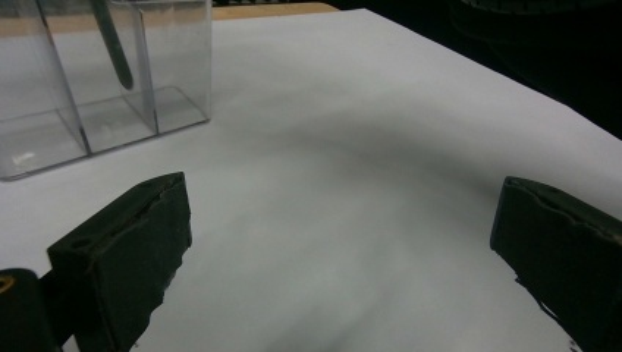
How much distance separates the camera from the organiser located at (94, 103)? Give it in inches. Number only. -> 6.9
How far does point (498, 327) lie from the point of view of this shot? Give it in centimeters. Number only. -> 16.5
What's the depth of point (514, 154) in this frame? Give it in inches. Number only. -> 11.9
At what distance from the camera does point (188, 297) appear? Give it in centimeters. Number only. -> 14.5
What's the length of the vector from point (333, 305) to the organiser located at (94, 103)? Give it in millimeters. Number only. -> 169
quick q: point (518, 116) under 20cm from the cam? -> No.
